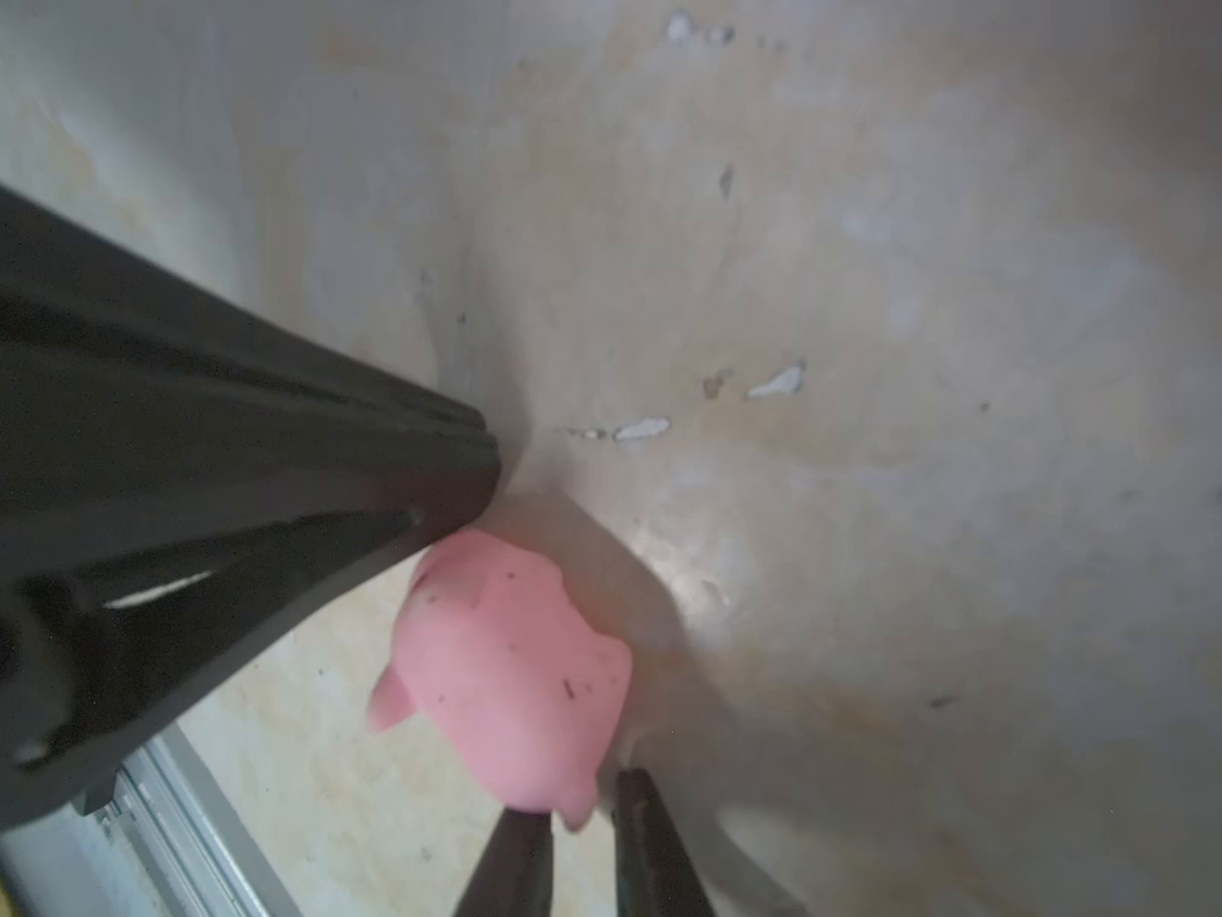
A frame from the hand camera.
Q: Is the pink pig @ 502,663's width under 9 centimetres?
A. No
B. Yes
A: B
